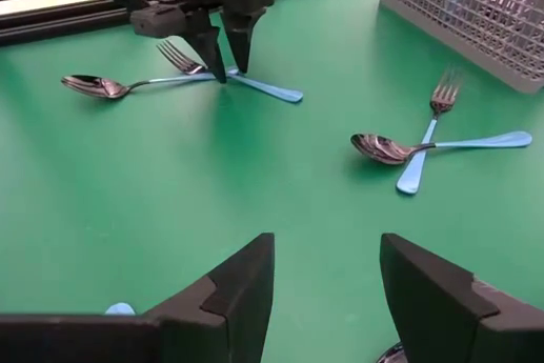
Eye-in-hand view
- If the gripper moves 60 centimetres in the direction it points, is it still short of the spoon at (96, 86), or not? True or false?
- false
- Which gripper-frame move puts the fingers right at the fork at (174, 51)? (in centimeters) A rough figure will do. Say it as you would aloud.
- left by eighteen centimetres; up by six centimetres; forward by thirty-nine centimetres
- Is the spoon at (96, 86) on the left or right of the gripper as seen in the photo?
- left
